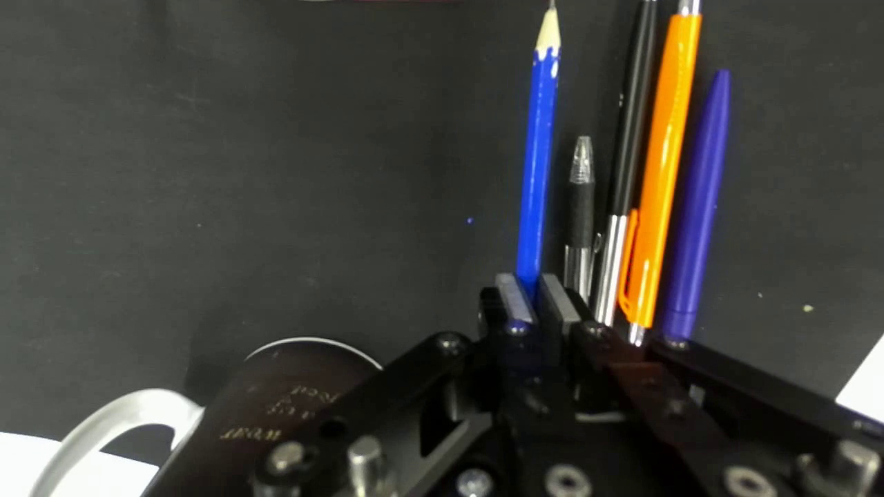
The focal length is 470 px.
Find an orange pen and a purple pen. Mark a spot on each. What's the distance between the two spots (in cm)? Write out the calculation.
Orange pen: pixel (663, 173), depth ≈ 16.8 cm
Purple pen: pixel (701, 201), depth ≈ 17.1 cm
Gap across the image ≈ 1.8 cm
Depth gap = 17.1 - 16.8 = 0.3 cm
Straight-line distance = sqrt(gap across the image^2 + depth gap^2) = sqrt(1.8^2 + 0.3^2) = 1.8 cm
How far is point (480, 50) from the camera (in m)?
0.165
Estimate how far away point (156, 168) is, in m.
0.186
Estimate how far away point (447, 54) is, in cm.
16.6
